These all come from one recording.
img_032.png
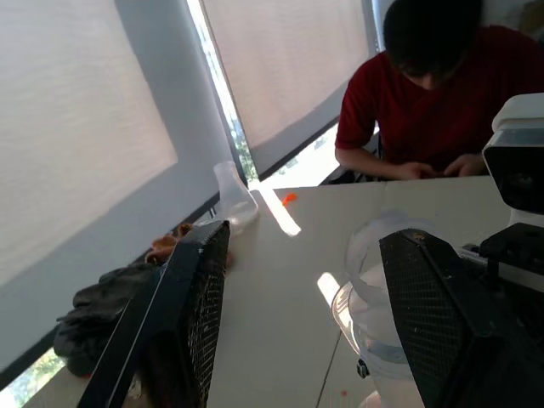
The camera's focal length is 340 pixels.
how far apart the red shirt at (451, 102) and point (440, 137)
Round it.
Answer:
My estimate is 10 cm.
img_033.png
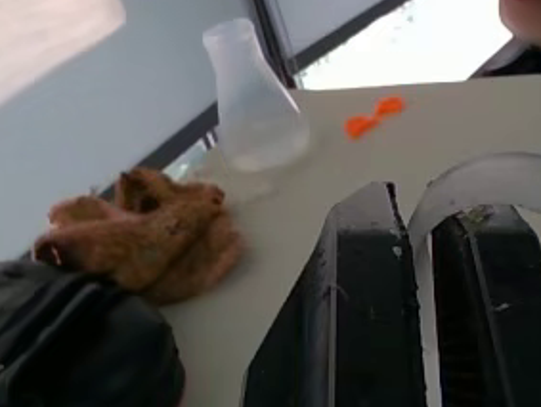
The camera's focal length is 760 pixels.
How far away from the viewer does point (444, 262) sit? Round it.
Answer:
Somewhere near 8 cm.
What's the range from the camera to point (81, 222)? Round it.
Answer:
It's roughly 55 cm from the lens.
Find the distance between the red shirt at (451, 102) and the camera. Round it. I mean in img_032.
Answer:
Maybe 90 cm.
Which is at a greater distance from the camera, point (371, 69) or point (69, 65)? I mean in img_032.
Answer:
It would be point (371, 69).
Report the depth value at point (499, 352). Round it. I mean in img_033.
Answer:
It's about 6 cm away.
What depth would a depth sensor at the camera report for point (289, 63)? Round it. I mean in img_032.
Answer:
133 cm or so.
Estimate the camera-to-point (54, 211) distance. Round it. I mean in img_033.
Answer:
Roughly 59 cm.
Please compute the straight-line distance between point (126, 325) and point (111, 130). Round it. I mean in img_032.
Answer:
I'd say 86 cm.
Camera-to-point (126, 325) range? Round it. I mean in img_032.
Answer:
Roughly 6 cm from the viewpoint.
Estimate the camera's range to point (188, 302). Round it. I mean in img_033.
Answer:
The camera is 56 cm from point (188, 302).
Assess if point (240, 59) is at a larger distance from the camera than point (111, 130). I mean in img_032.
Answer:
yep
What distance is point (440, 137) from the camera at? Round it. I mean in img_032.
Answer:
It's about 95 cm away.
